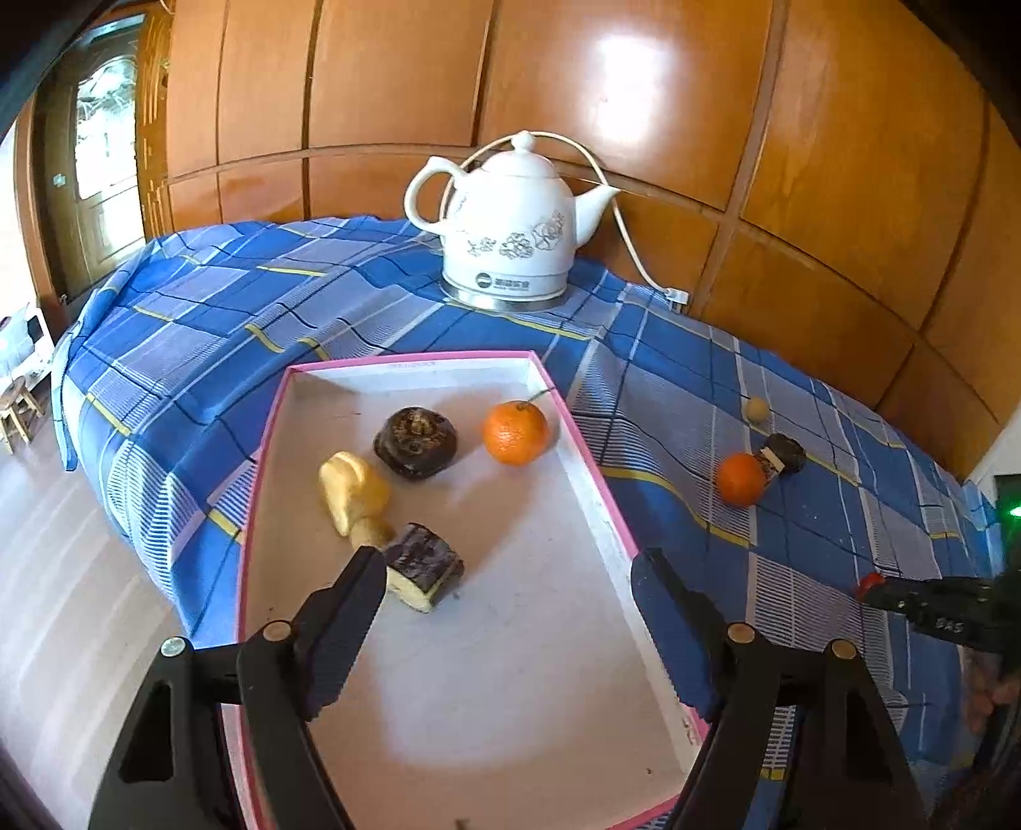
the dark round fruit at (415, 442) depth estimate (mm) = 216
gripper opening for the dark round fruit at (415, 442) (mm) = 46
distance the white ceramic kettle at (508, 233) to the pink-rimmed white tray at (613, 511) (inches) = 11
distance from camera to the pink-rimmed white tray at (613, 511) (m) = 0.20
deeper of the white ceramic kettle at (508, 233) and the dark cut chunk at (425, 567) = white ceramic kettle
